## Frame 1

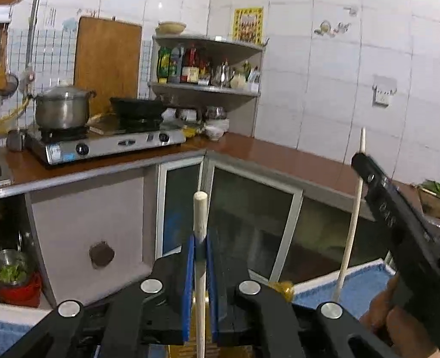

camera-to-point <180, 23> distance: 145.1 cm
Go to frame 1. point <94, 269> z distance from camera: 107.3 cm
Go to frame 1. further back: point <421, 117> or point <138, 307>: Point <421, 117>
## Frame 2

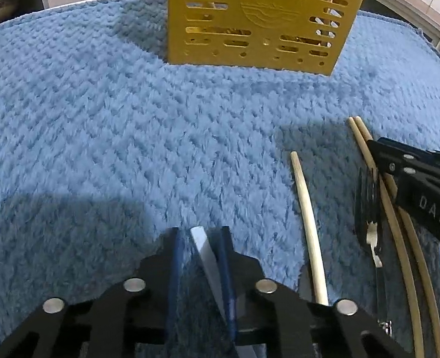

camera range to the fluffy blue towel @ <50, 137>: 14.2 cm
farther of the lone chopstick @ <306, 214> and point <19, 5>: Point <19, 5>
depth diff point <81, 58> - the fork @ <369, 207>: 3.7 cm
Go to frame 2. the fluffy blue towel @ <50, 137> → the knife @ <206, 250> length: 11.9 cm
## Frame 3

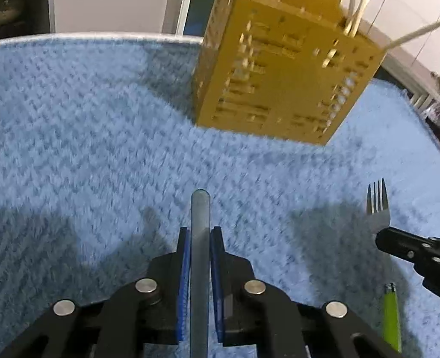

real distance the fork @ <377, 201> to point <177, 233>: 14.6 cm
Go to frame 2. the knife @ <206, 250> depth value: 12.4 cm
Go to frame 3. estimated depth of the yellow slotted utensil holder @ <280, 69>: 19.7 cm
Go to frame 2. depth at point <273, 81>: 20.1 cm
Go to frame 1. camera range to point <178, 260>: 9.3 cm
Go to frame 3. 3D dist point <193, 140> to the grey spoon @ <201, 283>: 14.3 cm
